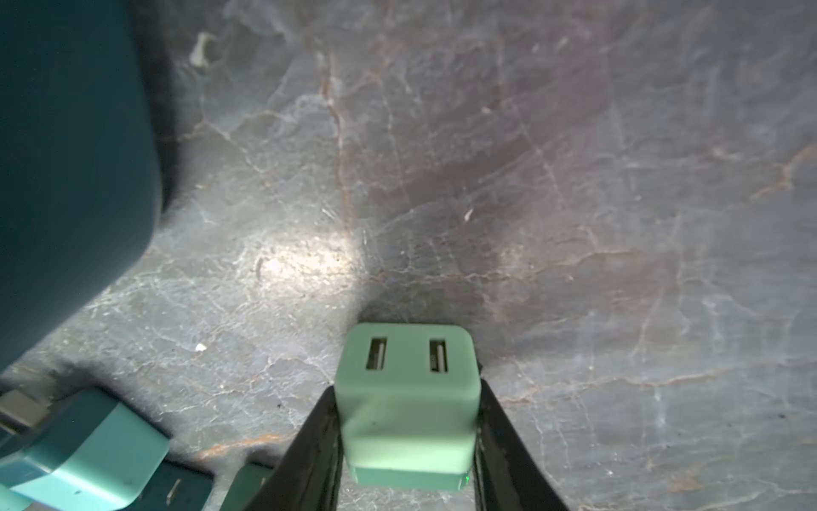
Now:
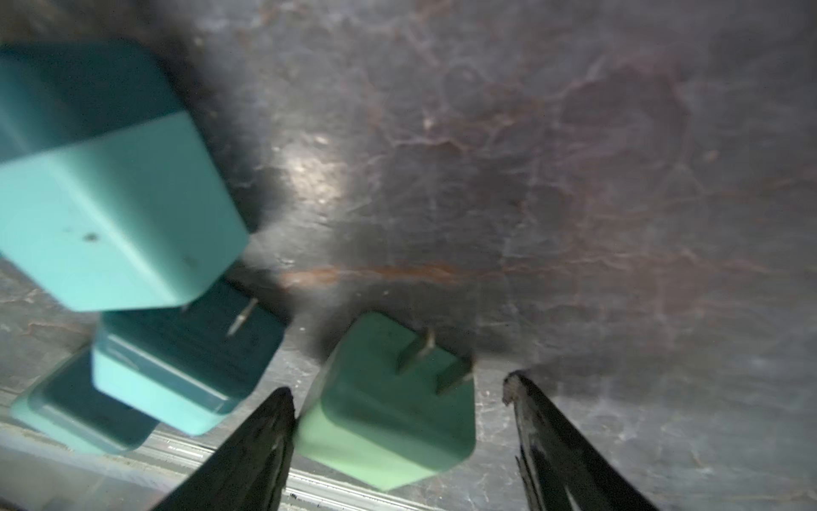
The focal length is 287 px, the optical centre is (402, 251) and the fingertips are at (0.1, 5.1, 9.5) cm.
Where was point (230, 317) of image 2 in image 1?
[165, 496]
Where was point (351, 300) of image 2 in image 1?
[239, 458]
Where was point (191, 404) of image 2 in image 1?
out of view
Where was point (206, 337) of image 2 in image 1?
[157, 508]
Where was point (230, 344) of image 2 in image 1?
[170, 509]
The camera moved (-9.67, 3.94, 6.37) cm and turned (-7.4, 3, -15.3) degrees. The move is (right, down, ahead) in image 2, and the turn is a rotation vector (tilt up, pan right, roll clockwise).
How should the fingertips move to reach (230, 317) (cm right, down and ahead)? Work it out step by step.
In image 1: (165, 496)
Lens distortion: small
Corrected for the turn = (165, 496) rotated by (7.4, -3, 15.3) degrees = (109, 381)
Disparity in x = 109 - 230 = -121 px
Pixels from centre = 109 - 402 = -293 px
Depth = (focal length * move right - pixels from centre * move ahead) / disparity = (287 * (-9.67) - (-293) * 6.37) / (-121) = (-2775.29 - (-1866.41)) / (-121) = -908.88 / (-121) = 7.5 cm
Right of the camera = (x - centre x) * depth / focal length = (230 - 402) * 7.5 / 287 = -4.5 cm
Down from the camera = (y - centre y) * depth / focal length = (317 - 251) * 7.5 / 287 = 1.7 cm
Offset = (right, down, depth) - fingertips = (-4.5, 1.7, 7.5) - (0.1, 5.1, 9.5) = (-4.6, -3.4, -2.0) cm
Would closing now pinch that exact spot? no
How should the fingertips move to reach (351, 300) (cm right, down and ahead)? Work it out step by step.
In image 1: (239, 458)
Lens distortion: small
Corrected for the turn = (239, 458) rotated by (7.4, -3, 15.3) degrees = (188, 364)
Disparity in x = 188 - 351 = -163 px
Pixels from centre = 188 - 402 = -214 px
Depth = (focal length * move right - pixels from centre * move ahead) / disparity = (287 * (-9.67) - (-214) * 6.37) / (-163) = (-2775.29 - (-1363.18)) / (-163) = -1412.11 / (-163) = 8.7 cm
Right of the camera = (x - centre x) * depth / focal length = (351 - 402) * 8.7 / 287 = -1.5 cm
Down from the camera = (y - centre y) * depth / focal length = (300 - 251) * 8.7 / 287 = 1.5 cm
Offset = (right, down, depth) - fingertips = (-1.5, 1.5, 8.7) - (0.1, 5.1, 9.5) = (-1.6, -3.6, -0.8) cm
Would closing now pinch that exact spot? no
